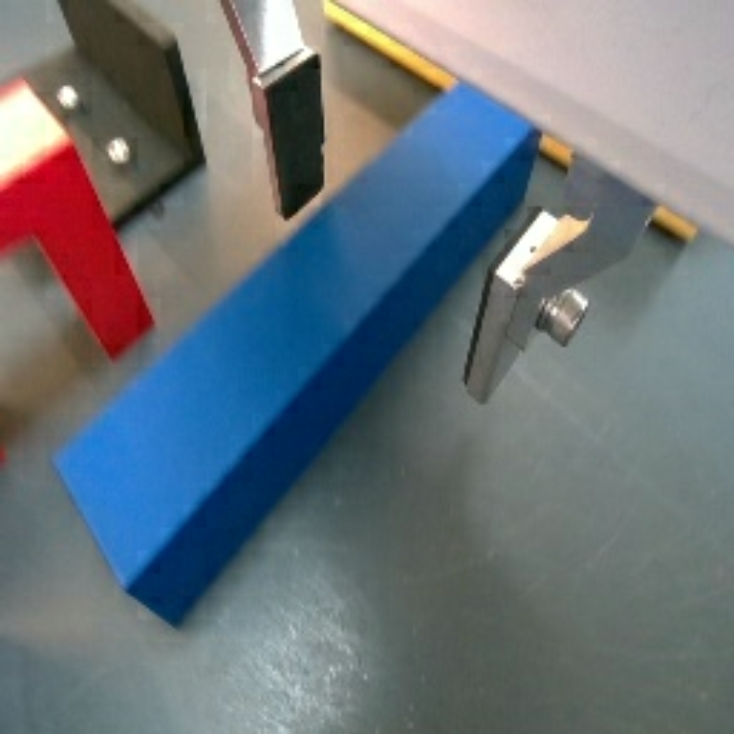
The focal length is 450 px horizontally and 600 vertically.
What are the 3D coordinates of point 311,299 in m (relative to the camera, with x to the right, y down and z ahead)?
(-0.015, -0.016, 0.141)

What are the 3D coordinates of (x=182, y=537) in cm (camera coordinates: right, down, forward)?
(-4.5, 3.3, 11.4)

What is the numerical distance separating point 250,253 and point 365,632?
12.8 centimetres

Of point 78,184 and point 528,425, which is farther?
point 528,425

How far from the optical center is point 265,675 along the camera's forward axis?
129 mm

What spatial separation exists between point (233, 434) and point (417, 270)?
0.074 m

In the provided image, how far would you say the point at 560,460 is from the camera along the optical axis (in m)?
0.158

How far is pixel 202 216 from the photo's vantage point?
20.9 centimetres

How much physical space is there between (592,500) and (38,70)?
321mm

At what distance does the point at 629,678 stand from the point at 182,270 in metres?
0.197

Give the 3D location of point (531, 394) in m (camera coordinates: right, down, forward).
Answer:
(0.066, 0.008, 0.169)

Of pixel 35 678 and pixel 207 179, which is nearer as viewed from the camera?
pixel 35 678

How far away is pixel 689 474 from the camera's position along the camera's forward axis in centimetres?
15.5

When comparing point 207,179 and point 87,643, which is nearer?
point 87,643

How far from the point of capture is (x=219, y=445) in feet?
0.393

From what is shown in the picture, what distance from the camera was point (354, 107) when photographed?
0.245 m

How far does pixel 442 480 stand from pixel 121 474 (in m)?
0.099

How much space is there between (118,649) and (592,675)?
0.459 feet

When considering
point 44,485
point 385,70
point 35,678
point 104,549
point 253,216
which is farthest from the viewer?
point 385,70

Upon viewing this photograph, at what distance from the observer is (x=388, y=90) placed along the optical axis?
25.2cm

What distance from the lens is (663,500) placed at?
151mm

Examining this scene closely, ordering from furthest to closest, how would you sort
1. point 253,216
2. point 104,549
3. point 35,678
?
point 253,216 > point 35,678 > point 104,549

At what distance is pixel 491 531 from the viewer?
0.482ft
